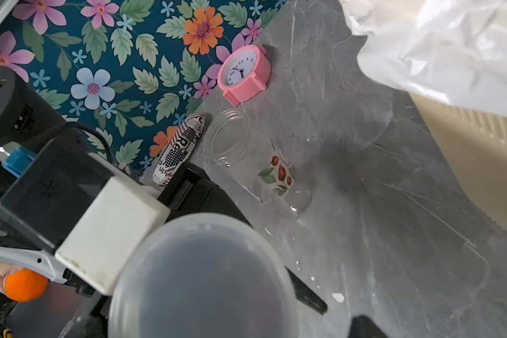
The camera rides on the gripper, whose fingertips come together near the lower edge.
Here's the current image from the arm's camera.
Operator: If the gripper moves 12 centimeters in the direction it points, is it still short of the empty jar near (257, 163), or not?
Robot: yep
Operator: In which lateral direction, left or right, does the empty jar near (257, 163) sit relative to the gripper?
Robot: right
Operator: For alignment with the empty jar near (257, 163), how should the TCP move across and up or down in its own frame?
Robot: 4.7 centimeters right, then 9.0 centimeters down
